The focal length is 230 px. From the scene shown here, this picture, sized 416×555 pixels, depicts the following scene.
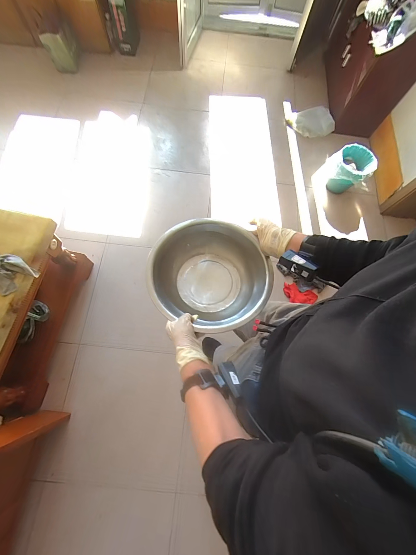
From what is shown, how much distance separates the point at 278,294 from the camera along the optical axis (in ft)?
4.357

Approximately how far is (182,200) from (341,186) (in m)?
1.012

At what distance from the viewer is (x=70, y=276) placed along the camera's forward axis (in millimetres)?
1221

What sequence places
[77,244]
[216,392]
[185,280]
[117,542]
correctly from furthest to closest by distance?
[77,244], [117,542], [185,280], [216,392]

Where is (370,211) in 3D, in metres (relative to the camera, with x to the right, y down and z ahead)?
(1.046, -0.428, 1.511)

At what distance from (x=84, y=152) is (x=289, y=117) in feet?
5.091

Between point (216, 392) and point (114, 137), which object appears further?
point (114, 137)

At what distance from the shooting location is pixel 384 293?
21.1 centimetres

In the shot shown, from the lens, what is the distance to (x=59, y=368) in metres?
1.155

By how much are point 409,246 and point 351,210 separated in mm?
1552

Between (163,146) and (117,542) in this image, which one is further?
(163,146)

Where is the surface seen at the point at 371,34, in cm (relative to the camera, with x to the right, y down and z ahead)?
(97.1, -144.1, 139.2)

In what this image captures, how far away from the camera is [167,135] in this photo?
5.462ft

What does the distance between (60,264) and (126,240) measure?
0.370 m

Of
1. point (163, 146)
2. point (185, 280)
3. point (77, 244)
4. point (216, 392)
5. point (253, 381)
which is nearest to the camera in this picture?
point (216, 392)

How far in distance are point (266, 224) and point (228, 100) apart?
5.963 ft

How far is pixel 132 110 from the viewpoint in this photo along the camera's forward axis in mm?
1668

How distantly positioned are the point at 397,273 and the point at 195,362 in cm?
32.0

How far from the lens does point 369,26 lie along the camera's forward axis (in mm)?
1406

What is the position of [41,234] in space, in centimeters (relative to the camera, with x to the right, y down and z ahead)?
(-63.8, -16.5, 89.9)

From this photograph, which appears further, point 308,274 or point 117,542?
point 117,542

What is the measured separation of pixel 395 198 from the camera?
1421 mm

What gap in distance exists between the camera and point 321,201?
5.114 feet
